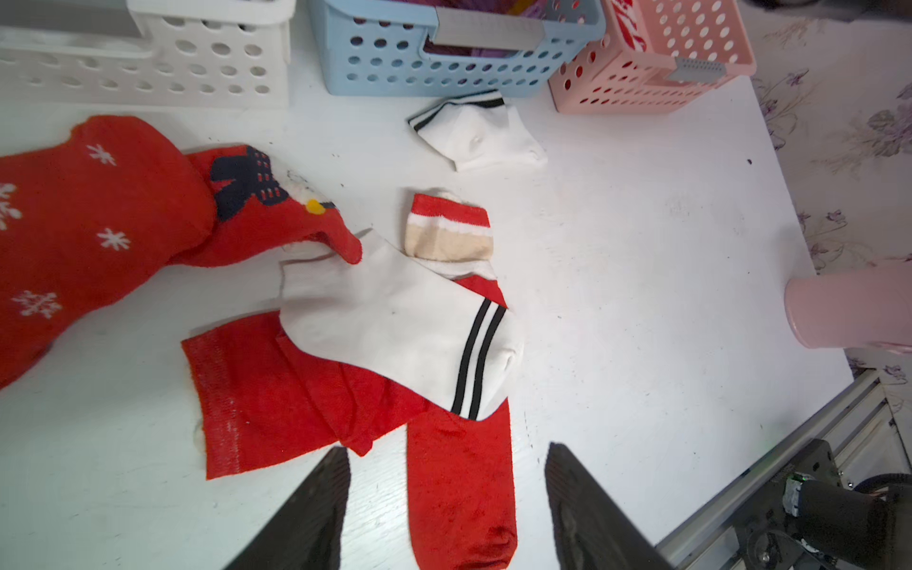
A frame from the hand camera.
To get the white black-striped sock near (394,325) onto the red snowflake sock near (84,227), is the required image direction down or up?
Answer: up
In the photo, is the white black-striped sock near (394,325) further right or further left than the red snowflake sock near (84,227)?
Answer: right
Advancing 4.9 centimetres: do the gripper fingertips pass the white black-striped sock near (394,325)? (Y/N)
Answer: N
